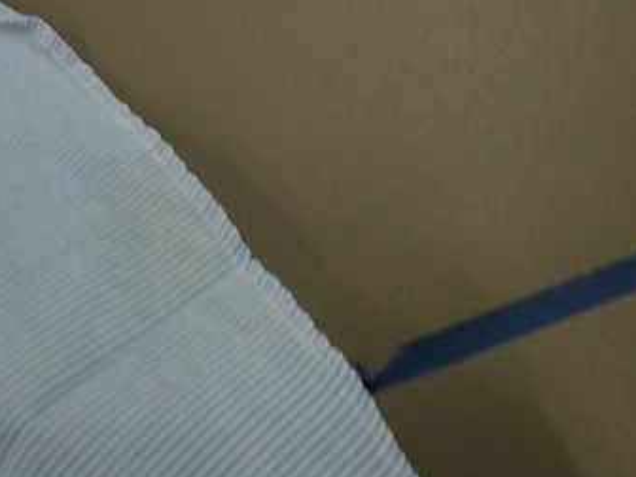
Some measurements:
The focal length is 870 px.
1. What distance separates pixel x=494, y=364 from the camera?
A: 440 mm
B: 248 mm
B
2. I'd like the distance from the camera to pixel x=621, y=163.
A: 137 mm
B: 260 mm
C: 73 mm
D: 492 mm
B
3. What's the depth to pixel x=631, y=105?
A: 99 mm
B: 432 mm
C: 265 mm
D: 162 mm
C
4. what is distance of pixel x=262, y=231 to the camera
A: 149 mm
B: 269 mm
C: 83 mm
B
5. Please determine how far apart pixel x=631, y=105 and pixel x=621, y=163 are.
19 mm
